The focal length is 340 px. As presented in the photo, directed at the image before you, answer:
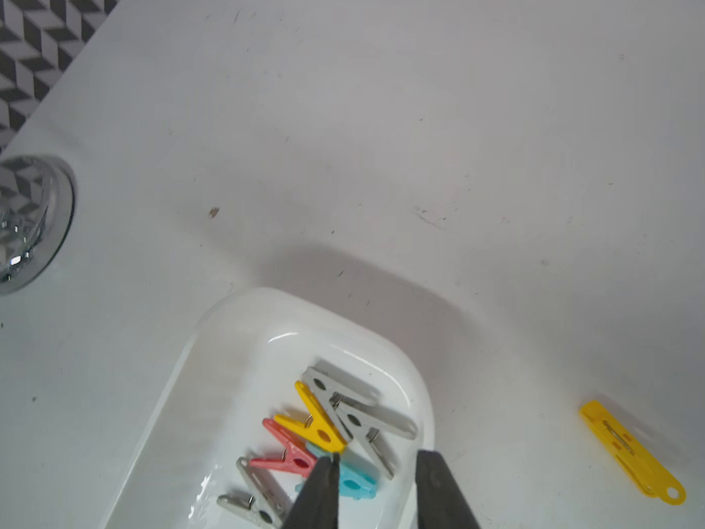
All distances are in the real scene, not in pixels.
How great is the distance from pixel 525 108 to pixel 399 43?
5.17 inches

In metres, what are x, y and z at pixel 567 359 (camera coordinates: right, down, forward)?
(0.144, 0.060, 0.231)

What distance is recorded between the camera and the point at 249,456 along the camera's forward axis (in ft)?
0.812

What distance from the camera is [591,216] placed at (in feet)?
0.835

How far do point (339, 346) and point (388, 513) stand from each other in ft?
0.344

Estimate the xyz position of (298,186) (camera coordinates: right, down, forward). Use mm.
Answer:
(-49, -65, 304)

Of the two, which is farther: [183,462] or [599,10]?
[599,10]

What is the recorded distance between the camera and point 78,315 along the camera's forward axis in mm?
311

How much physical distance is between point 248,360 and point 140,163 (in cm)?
23.3

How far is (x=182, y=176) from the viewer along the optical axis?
33.1cm

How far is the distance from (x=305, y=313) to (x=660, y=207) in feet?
0.860

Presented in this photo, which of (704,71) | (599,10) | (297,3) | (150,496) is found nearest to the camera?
(150,496)

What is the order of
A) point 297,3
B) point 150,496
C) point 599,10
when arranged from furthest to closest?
1. point 297,3
2. point 599,10
3. point 150,496

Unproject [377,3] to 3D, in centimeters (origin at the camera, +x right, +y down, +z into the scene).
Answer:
(2.5, -24.9, 34.8)

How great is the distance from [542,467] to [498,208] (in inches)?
6.63

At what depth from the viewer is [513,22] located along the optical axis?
1.026 ft

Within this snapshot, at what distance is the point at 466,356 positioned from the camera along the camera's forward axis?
0.242 m

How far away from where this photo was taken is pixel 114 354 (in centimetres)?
29.2

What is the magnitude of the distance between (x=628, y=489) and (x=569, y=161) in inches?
8.29

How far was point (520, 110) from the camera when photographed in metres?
0.288

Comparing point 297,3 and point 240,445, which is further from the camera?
point 297,3

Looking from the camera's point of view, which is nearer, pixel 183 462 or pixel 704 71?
pixel 183 462

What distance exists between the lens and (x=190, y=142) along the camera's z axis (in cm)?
34.1
